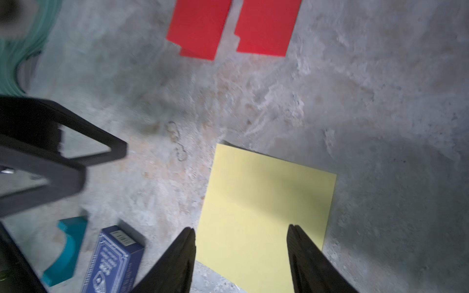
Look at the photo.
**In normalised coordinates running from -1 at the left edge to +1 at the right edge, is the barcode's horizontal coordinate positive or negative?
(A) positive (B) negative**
(B) negative

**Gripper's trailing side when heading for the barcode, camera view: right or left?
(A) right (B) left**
(A) right

